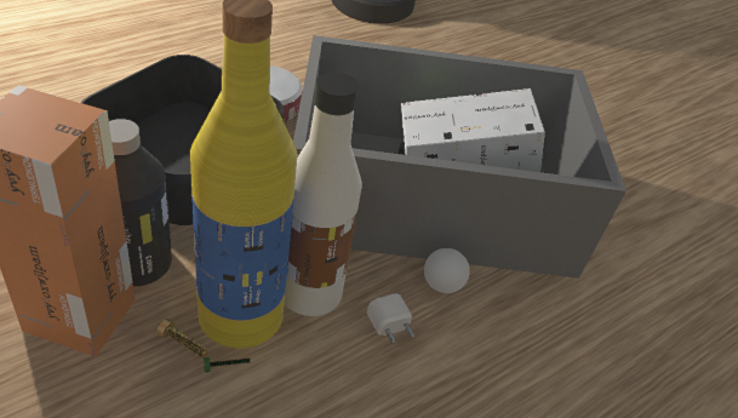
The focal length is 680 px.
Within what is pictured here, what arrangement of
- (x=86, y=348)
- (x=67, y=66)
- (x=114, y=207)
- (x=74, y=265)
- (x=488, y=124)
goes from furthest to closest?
(x=67, y=66)
(x=488, y=124)
(x=86, y=348)
(x=114, y=207)
(x=74, y=265)

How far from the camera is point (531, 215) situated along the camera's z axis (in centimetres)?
64.3

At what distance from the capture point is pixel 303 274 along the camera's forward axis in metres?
0.58

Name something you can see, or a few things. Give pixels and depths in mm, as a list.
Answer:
- bolt (179, 337): 568 mm
- bottle (242, 188): 455 mm
- box (52, 215): 443 mm
- ball (446, 270): 632 mm

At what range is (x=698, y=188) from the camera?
33.02 inches

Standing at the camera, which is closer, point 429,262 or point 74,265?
point 74,265

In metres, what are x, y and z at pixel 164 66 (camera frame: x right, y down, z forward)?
(-0.235, -0.164, 0.766)

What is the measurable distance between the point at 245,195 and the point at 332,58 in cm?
33.4

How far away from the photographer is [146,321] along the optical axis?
58.7 centimetres

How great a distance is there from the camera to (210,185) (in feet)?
1.51

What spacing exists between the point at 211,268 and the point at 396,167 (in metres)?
0.19

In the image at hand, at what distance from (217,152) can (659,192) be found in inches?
22.86

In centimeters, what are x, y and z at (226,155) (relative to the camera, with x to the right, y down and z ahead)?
(-9.5, -3.5, 44.7)

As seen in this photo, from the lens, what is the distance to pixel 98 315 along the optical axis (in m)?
0.54

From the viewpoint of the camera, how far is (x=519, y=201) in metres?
0.63

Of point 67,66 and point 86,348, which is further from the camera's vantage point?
point 67,66

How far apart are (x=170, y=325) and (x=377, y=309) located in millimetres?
180

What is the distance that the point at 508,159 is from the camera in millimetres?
647
